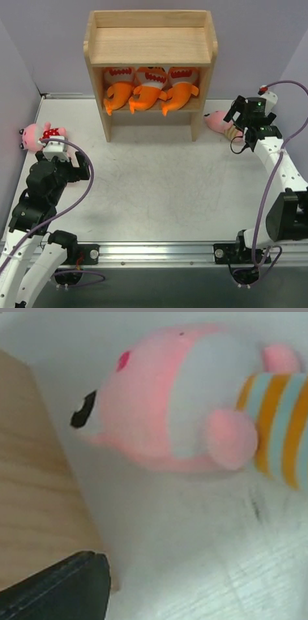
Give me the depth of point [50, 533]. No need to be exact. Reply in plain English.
About 339 mm from the camera.
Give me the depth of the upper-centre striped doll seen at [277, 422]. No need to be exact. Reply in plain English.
About 277 mm from the camera.
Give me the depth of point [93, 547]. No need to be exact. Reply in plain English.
About 375 mm from the camera.
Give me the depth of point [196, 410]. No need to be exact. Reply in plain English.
About 286 mm from the camera.
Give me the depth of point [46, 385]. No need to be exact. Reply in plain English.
About 436 mm from the camera.
